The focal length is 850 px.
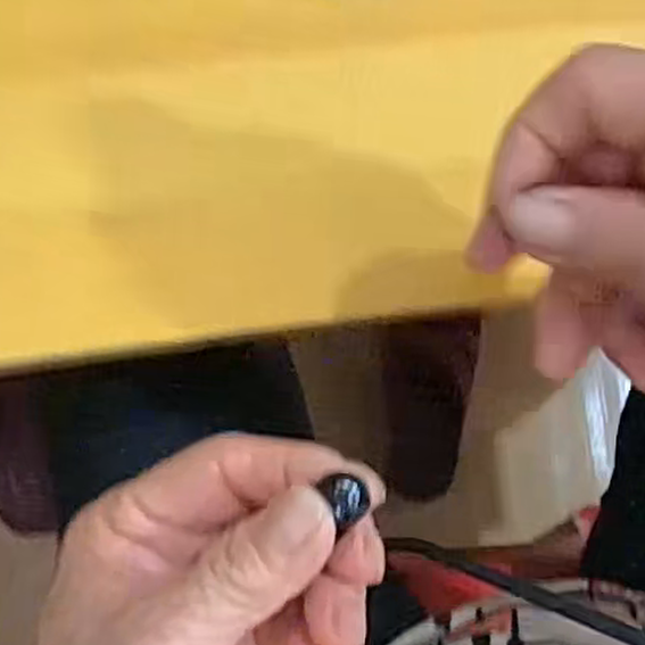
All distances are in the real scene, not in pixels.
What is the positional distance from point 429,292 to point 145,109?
12.3cm

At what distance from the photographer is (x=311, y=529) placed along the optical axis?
0.20 meters

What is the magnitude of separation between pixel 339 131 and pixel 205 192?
54mm

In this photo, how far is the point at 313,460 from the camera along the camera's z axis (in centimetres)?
21.9

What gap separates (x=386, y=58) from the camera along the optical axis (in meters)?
0.33

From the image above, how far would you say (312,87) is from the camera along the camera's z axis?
0.33m

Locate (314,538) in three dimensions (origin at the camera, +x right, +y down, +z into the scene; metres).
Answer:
(-0.001, 0.053, 0.203)

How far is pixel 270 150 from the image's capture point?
329 millimetres

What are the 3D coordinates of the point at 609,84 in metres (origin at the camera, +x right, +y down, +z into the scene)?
(0.070, -0.057, 0.207)

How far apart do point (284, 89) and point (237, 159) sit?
1.22 inches

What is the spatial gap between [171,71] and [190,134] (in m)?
0.02

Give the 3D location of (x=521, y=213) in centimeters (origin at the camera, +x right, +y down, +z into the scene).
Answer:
(5.3, -2.8, 22.4)

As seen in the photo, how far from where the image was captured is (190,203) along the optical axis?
0.33 meters

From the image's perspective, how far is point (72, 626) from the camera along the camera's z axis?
0.711ft

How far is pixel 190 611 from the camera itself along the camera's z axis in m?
0.20

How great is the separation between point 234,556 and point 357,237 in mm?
151

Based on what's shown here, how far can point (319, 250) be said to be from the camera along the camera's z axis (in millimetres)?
324
